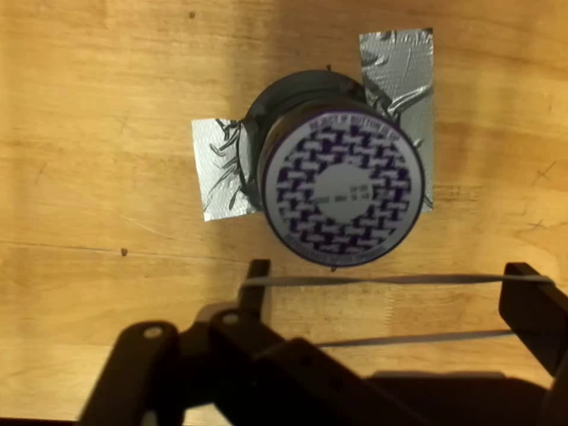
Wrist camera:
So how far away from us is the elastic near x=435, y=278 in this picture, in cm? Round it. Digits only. 33
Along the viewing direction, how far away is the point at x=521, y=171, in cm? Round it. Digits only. 30
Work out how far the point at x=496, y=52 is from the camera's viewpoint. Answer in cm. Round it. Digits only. 28
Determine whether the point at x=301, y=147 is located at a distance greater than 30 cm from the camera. No.
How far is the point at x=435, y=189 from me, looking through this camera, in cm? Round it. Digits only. 31
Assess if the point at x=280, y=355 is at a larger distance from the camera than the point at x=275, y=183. No.
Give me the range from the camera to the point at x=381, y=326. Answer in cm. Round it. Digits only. 34
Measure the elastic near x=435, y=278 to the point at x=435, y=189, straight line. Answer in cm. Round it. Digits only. 7
